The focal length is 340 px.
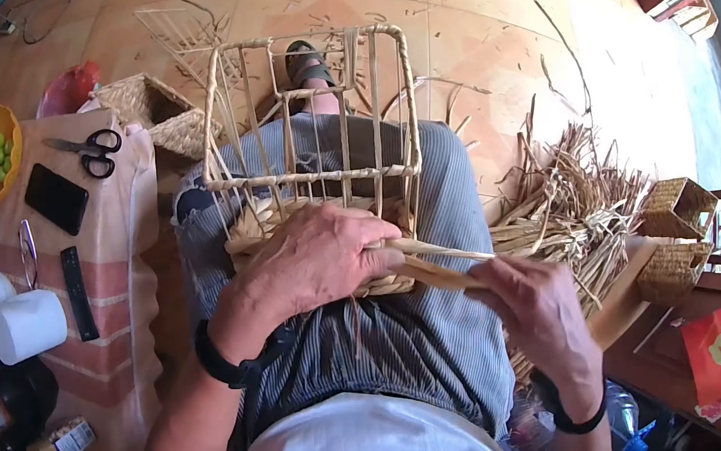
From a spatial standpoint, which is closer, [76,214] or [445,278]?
[445,278]

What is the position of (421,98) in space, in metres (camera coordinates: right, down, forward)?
(0.177, -0.350, 0.891)

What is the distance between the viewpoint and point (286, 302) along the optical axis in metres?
0.264

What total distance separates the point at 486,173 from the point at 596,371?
708 millimetres

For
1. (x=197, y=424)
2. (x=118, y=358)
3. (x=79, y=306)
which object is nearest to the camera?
(x=197, y=424)

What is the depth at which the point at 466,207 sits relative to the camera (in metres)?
0.421

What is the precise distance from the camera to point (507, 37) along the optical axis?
35.71 inches

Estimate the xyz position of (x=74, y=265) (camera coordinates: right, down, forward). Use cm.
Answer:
(-42.6, 6.1, 37.4)

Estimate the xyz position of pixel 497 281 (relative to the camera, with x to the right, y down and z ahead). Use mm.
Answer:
(119, 48, 275)

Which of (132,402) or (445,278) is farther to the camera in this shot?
(132,402)

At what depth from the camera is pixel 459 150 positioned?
434mm

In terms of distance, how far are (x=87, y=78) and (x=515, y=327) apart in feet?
3.169

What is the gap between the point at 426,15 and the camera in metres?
0.887

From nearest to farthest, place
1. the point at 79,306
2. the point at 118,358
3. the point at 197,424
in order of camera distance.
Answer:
the point at 197,424 → the point at 79,306 → the point at 118,358

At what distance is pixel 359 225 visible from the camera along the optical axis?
0.956 ft

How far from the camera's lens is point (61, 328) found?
0.358 m

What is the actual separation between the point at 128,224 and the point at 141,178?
0.085 meters

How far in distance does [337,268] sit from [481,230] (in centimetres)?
23.6

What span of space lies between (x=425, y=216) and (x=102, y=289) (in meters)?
0.483

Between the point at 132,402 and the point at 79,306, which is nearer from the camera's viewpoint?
the point at 79,306

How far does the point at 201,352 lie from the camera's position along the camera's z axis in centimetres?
26.2

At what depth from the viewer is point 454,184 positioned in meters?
0.422

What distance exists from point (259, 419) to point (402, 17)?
1042 mm
